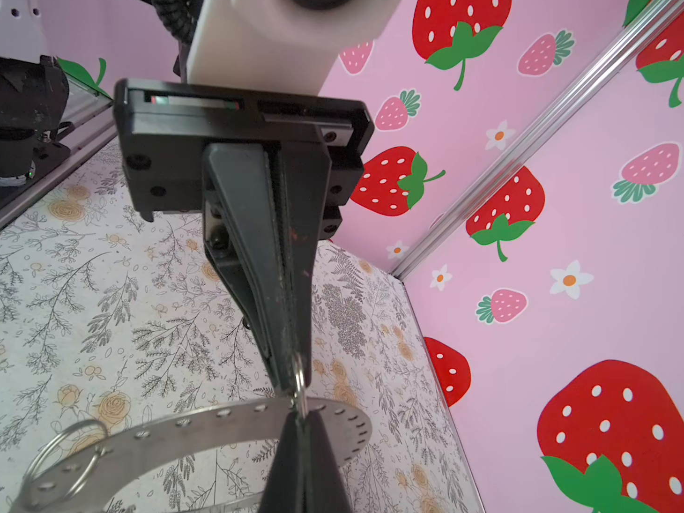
depth of the spot at pixel (x=56, y=397)
In millimeters, please.
About 251 mm
Report the depth value at the spot at pixel (x=498, y=137). In millimeters, please.
About 732 mm
closer one? the spot at pixel (x=120, y=441) / the spot at pixel (x=479, y=51)
The spot at pixel (x=120, y=441)
How far off is the spot at pixel (x=320, y=185) from whoever took this picture, in millimeters?
About 115 mm
